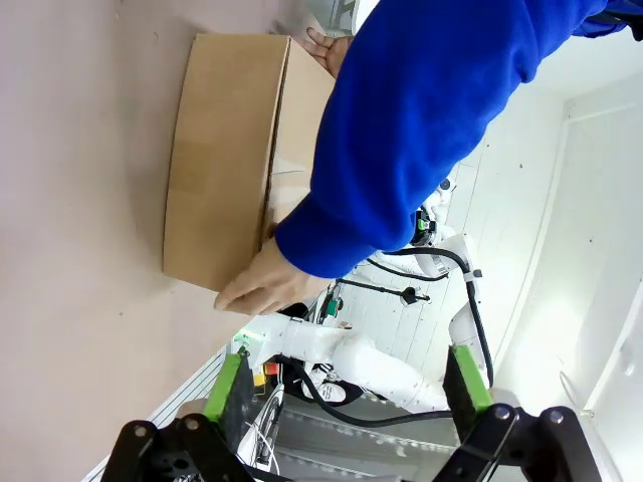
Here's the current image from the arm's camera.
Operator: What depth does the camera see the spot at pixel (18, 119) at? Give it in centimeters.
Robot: 15.4 cm
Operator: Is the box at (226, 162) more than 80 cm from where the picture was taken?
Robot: no
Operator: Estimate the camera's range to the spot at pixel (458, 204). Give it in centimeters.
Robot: 325.3 cm
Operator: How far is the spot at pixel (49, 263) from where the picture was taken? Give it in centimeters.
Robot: 20.8 cm
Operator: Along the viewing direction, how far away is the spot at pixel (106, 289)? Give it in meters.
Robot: 0.276 m
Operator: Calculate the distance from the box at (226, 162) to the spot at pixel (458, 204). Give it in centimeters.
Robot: 326.0 cm
